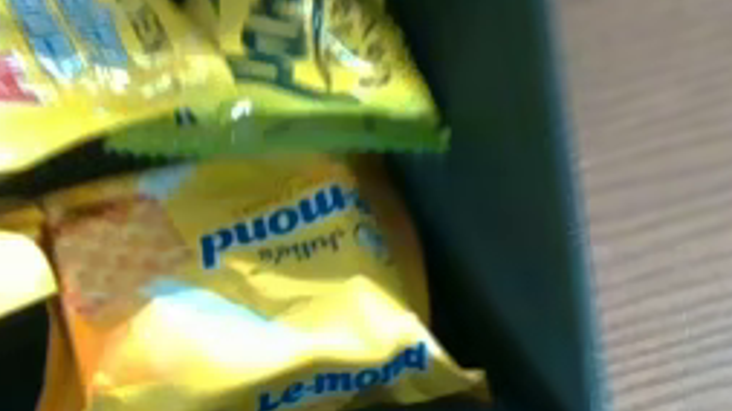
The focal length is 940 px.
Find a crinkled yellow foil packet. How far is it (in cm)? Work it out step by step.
Pixel: (241, 273)
Edge pixels: (49, 353), (421, 254)
Apparent span = sqrt((421 - 49)^2 + (353 - 254)^2) = 385 px
True span: about 6.4 cm
Depth = focal length * true span / apparent span = 940 * 6.4 / 385 = 15.6 cm
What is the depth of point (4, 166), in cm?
16.0
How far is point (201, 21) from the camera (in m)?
0.155
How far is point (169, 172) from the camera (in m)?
0.171
